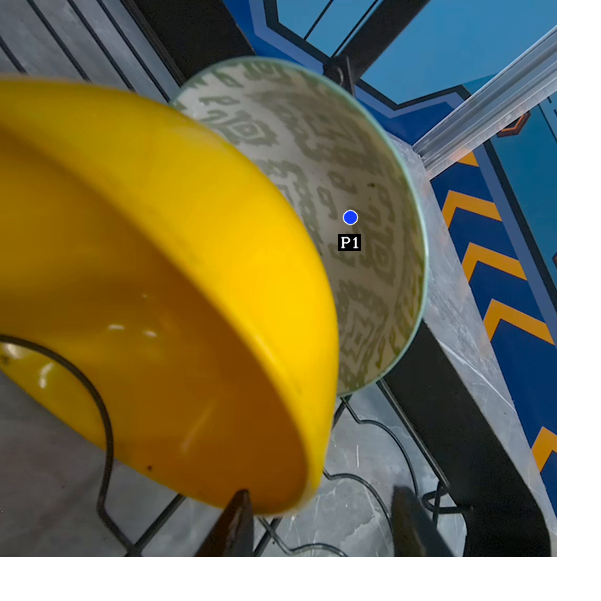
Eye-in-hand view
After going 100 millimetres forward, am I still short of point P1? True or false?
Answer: false
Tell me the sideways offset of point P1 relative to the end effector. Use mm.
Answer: 8 millimetres to the right
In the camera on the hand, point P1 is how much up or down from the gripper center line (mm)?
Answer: 58 millimetres up
